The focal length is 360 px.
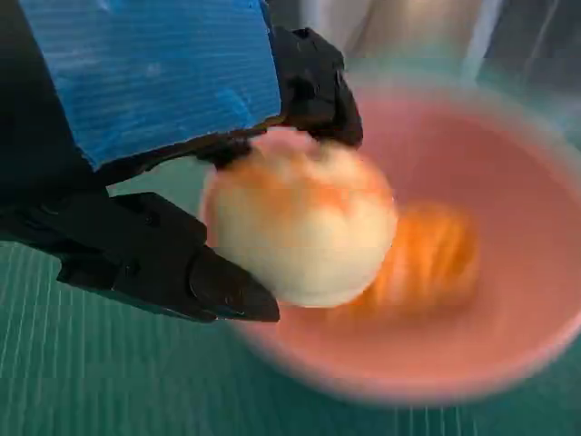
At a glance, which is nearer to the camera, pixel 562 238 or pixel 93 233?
pixel 93 233

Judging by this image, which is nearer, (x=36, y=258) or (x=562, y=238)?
(x=562, y=238)

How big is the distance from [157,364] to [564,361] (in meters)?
0.27

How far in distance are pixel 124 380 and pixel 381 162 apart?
0.785 feet

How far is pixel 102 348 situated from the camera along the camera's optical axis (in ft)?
0.86

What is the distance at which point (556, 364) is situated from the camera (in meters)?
0.22

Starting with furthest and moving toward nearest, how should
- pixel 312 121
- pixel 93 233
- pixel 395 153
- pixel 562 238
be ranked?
pixel 395 153 → pixel 562 238 → pixel 312 121 → pixel 93 233

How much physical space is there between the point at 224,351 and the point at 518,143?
0.782 ft

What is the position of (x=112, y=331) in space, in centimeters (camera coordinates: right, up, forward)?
(-13.7, -8.5, 27.2)

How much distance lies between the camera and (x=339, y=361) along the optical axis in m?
0.15

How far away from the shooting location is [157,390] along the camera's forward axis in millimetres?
238

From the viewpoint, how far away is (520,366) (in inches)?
5.49

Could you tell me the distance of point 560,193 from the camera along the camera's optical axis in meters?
0.20

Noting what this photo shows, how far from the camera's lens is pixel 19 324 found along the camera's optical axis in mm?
286

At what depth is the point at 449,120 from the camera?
0.25m

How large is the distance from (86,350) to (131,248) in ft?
0.73

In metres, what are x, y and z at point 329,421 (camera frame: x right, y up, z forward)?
(0.024, -0.121, 0.213)
